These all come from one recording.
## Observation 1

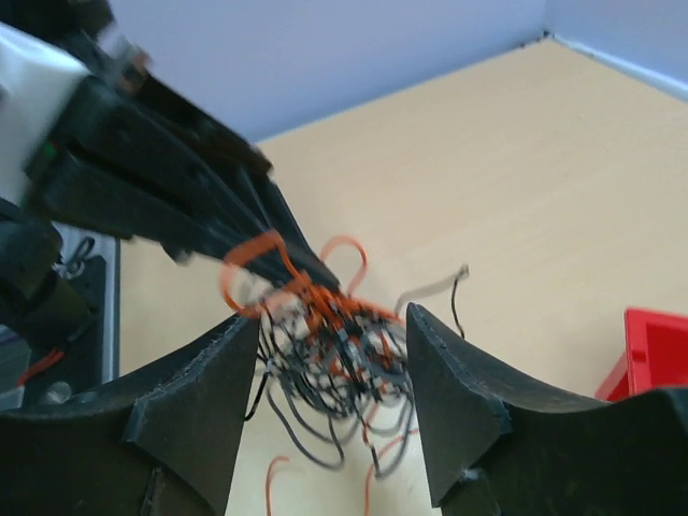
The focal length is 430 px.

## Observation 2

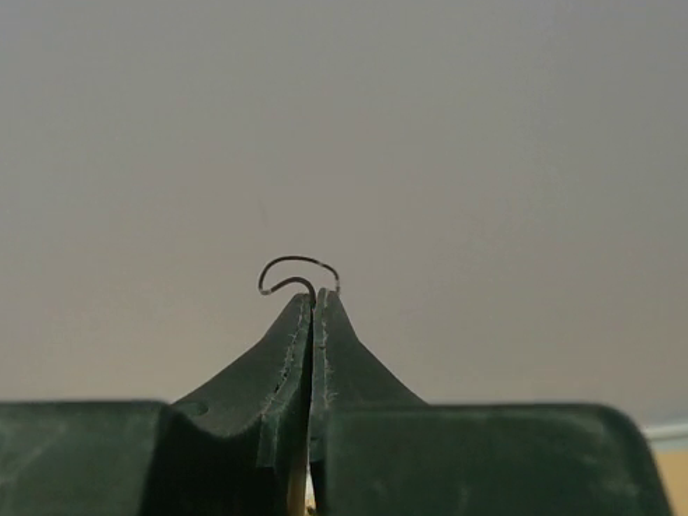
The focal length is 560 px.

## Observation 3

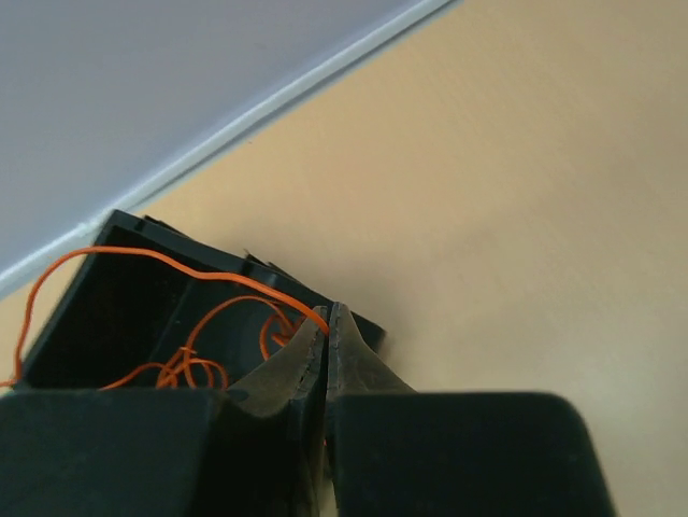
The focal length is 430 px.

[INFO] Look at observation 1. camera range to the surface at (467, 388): 78mm
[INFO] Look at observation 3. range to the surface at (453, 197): 264mm
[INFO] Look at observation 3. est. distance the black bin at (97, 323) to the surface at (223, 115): 204mm
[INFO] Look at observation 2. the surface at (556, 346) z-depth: 520mm
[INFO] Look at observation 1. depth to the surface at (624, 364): 260mm
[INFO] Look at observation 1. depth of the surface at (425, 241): 432mm
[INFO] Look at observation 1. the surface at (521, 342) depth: 342mm
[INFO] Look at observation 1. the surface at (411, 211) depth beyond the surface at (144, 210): 288mm
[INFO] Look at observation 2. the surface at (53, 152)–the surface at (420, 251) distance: 307mm
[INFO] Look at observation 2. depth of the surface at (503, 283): 483mm
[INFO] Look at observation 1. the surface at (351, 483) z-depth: 296mm
